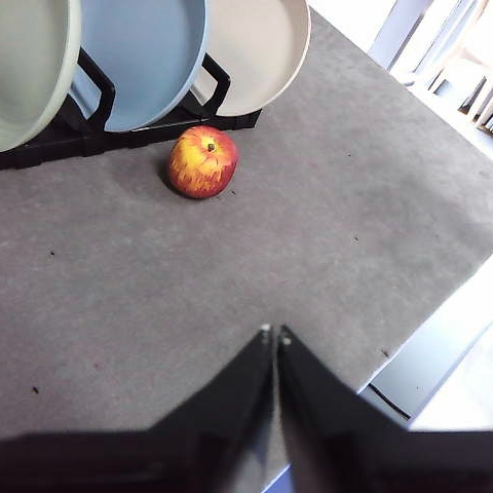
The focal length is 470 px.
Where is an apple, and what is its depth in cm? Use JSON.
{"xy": [204, 154], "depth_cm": 47.2}
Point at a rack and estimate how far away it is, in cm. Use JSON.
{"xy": [73, 134], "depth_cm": 47.5}
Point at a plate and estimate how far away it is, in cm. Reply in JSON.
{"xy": [17, 46], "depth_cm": 41.8}
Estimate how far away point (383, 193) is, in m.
0.689
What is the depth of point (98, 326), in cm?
37.3
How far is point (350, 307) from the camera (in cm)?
50.7
